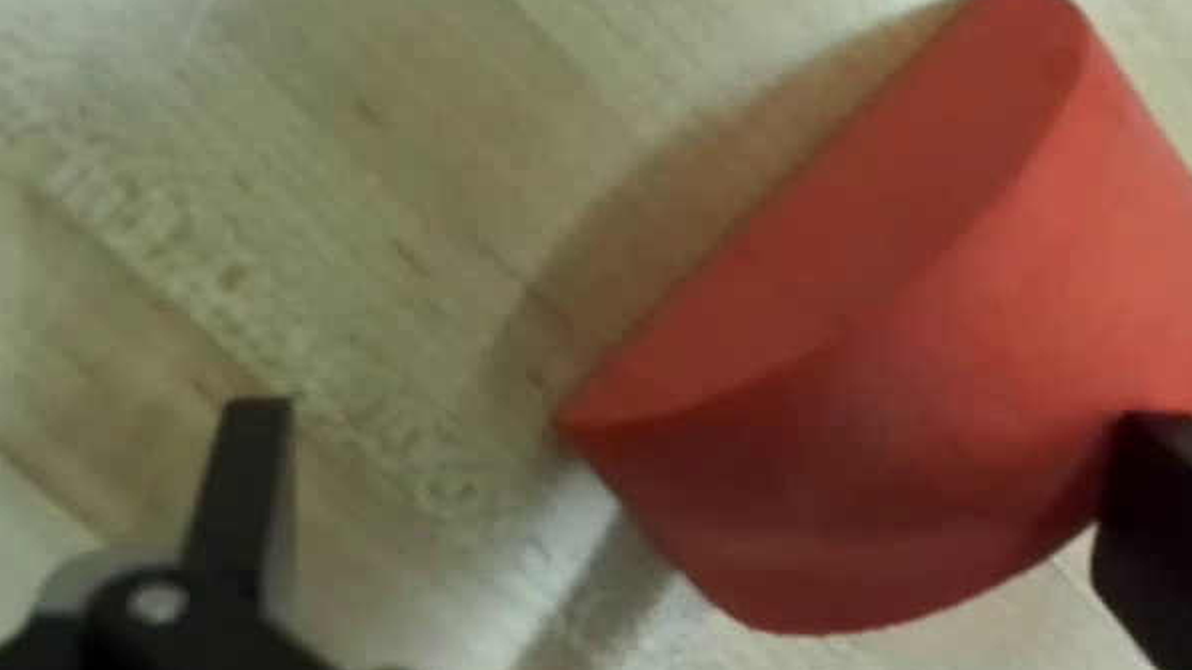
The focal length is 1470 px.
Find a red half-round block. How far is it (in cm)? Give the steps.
Pixel: (929, 359)
Endpoints: (696, 583), (1160, 131)
Span in pixels = sqrt((1160 - 696)^2 + (583 - 131)^2) = 648 px
True span ≈ 7.2 cm
Distance = focal length * true span / span in pixels = 1470 * 7.2 / 648 = 16.3 cm
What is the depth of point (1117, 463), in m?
0.15
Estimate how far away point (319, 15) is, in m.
0.18
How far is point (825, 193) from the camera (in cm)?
18.0
